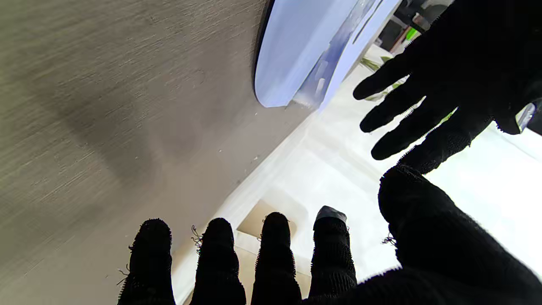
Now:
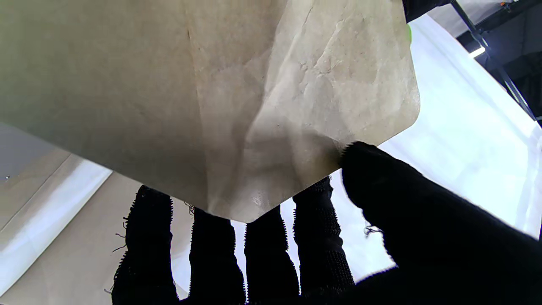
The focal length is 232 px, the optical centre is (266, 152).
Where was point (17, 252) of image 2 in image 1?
out of view
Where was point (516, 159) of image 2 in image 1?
out of view
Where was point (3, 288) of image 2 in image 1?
out of view
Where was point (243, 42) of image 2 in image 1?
out of view
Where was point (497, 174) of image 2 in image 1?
out of view
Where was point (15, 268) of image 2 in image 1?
out of view
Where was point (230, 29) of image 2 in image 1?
out of view
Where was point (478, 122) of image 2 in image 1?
out of view
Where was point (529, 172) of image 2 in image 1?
out of view
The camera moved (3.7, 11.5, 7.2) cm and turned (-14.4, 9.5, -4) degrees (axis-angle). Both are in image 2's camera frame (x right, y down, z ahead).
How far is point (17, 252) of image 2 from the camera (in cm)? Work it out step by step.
Same point in image 1: out of view, so can't triangulate
Estimated depth ≈ 38.7 cm
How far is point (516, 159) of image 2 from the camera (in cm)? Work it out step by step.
Same point in image 1: out of view, so can't triangulate
Estimated depth ≈ 78.8 cm
